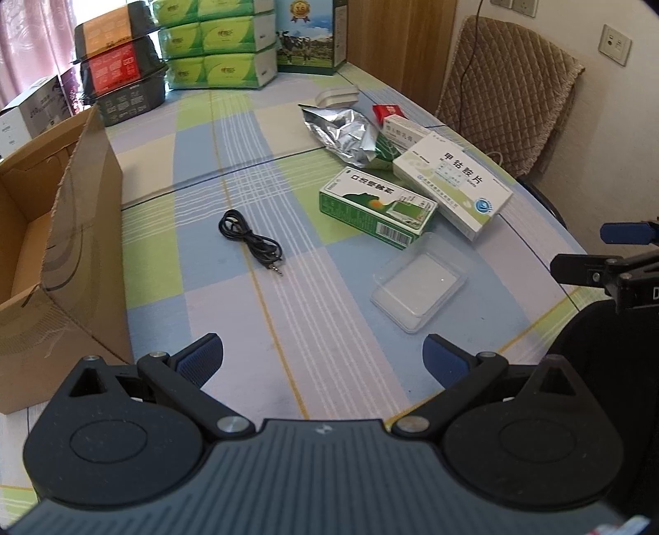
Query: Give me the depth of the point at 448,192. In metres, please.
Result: 0.294 m
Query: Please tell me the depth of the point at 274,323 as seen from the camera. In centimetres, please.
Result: 25.3 cm
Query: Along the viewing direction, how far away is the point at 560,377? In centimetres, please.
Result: 6.7 cm
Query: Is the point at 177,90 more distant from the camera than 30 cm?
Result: yep
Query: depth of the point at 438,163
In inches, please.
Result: 12.1 in
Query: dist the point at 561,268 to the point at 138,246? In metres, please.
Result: 0.397 m
